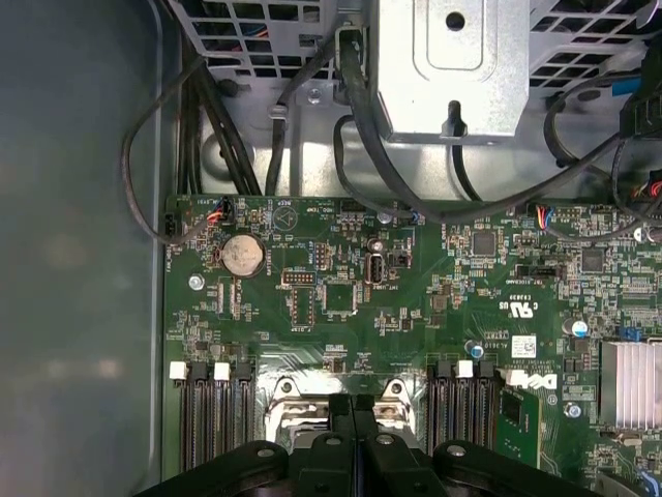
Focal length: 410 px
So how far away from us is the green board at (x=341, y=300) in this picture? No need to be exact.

I'd say 21 cm.

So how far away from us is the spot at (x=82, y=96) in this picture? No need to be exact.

I'd say 13 cm.

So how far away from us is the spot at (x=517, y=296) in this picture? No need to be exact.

I'd say 21 cm.

